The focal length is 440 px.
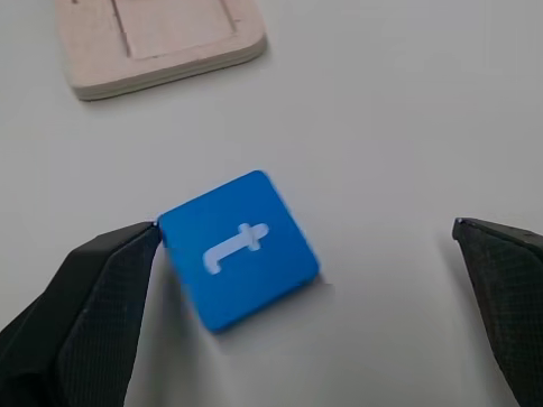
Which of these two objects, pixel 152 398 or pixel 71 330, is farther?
pixel 152 398

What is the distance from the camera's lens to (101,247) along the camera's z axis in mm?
78

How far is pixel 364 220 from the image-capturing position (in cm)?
11.6

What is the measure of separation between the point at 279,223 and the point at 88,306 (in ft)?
0.163

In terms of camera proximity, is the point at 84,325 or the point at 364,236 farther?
the point at 364,236

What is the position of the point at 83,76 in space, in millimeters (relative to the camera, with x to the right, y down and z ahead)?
(-53, -36, 124)

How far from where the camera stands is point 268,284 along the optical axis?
0.099 m

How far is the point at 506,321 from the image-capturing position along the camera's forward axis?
82 mm

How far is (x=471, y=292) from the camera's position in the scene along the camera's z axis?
11.1 cm

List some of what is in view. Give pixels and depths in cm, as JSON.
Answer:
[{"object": "tray", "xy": [153, 48], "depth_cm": 13.3}]

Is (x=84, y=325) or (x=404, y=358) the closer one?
(x=84, y=325)

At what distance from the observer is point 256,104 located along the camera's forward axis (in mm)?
132

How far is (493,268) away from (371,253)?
31mm

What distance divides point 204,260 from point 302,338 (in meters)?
0.030

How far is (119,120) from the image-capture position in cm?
12.7

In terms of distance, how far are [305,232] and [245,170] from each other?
0.079ft

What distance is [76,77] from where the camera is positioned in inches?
4.84

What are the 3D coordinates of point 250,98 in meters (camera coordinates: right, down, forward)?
(-0.006, -0.032, 0.133)
